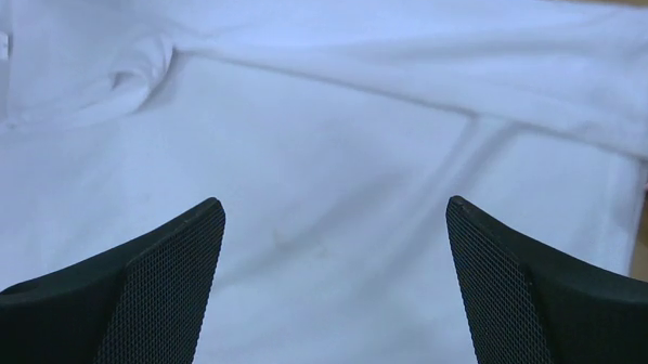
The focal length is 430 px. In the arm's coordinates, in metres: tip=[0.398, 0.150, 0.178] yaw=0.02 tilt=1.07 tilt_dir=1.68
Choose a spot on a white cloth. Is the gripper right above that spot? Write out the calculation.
White cloth: pixel (333, 100)
Going straight down, the gripper lands at: (379, 219)
Offset right in the image ≈ -0.033 m
Offset up in the image ≈ 0.089 m
Image right, in the arm's axes = (cos(yaw), sin(yaw)) = (cos(0.02), sin(0.02)) = (1.000, 0.020)
Image up, in the arm's axes = (-sin(yaw), cos(yaw)) = (-0.020, 1.000)
Move = offset right · image right + offset up · image up = -0.033 · (1.000, 0.020) + 0.089 · (-0.020, 1.000) = (-0.035, 0.088) m
Target = tip + move = (0.398, 0.150) + (-0.035, 0.088) = (0.363, 0.238) m
Length of the move = √((-0.035)² + 0.088²) = 0.095 m
Lined up (within 0.02 m)? 0.095 ≥ 0.02, so no
